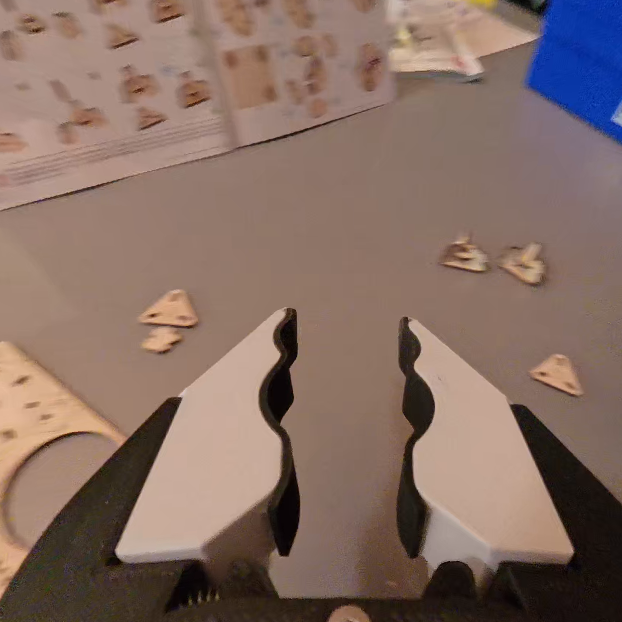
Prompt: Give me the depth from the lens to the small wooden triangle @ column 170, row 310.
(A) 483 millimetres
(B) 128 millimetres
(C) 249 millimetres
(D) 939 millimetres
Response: (C) 249 millimetres

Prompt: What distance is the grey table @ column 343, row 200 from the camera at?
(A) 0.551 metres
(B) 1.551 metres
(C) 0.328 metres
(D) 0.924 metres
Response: (C) 0.328 metres

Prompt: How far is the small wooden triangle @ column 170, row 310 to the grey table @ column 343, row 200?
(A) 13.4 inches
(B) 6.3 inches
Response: (B) 6.3 inches

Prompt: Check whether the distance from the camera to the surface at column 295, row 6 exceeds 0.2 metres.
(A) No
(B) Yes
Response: (B) Yes

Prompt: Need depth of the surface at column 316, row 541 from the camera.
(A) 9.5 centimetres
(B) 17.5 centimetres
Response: (B) 17.5 centimetres

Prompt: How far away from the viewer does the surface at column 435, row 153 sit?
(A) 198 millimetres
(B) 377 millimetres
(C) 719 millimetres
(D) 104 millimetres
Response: (B) 377 millimetres

